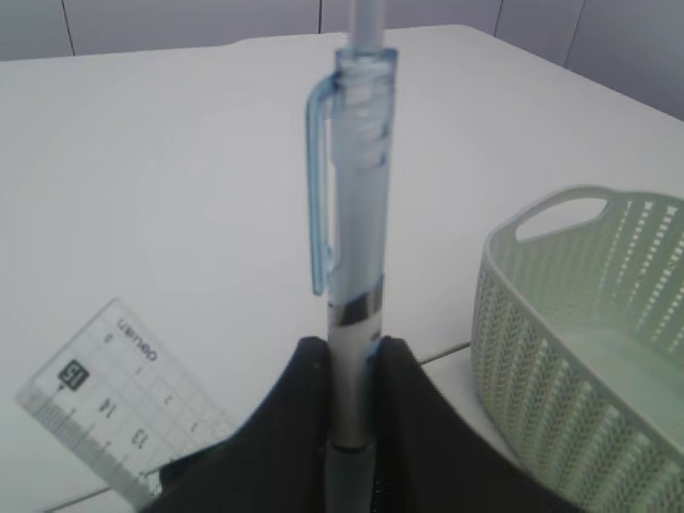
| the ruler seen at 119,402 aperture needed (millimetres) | 37 |
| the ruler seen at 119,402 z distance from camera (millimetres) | 117 |
